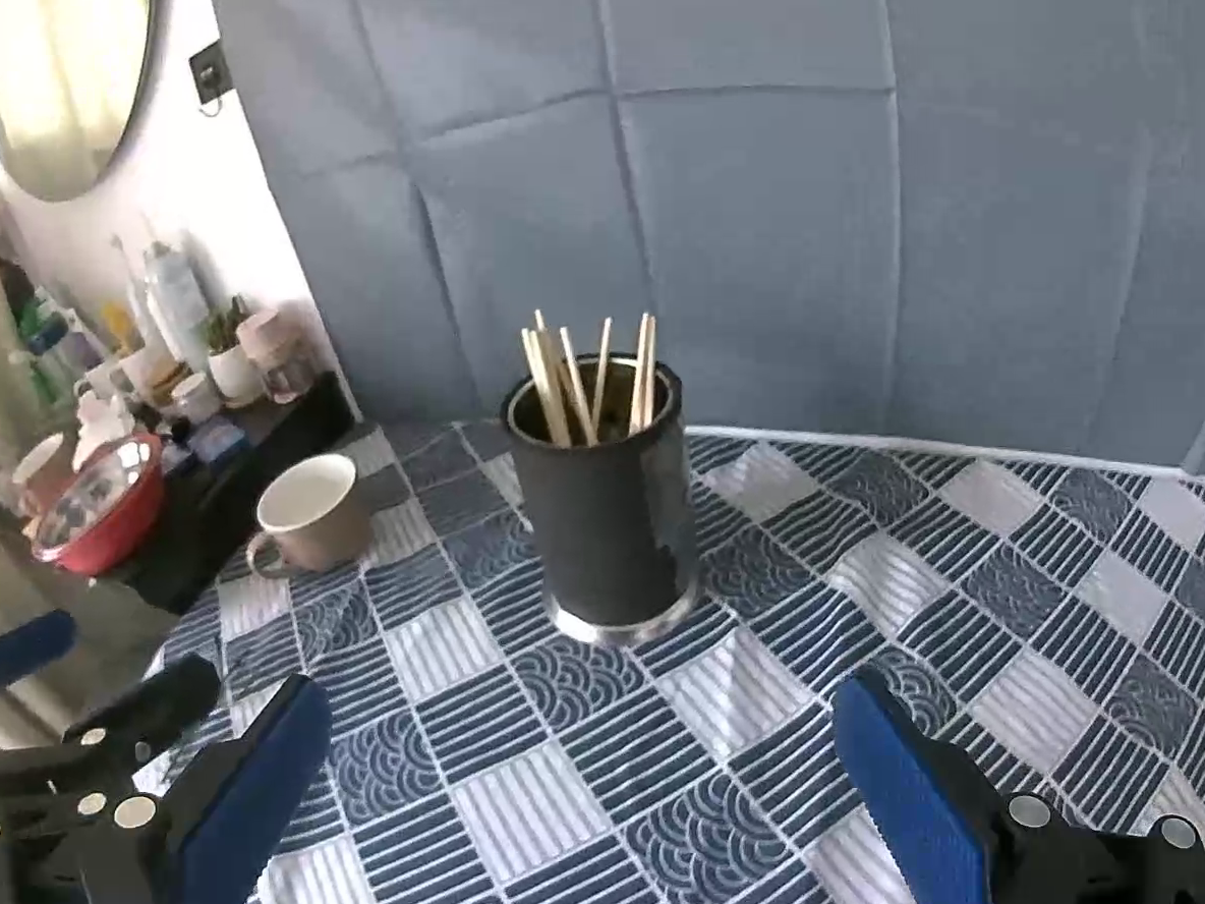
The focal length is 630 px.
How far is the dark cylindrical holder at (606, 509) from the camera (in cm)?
38.5
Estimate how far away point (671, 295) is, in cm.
49.8
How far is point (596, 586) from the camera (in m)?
0.399
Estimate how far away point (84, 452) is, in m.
0.564
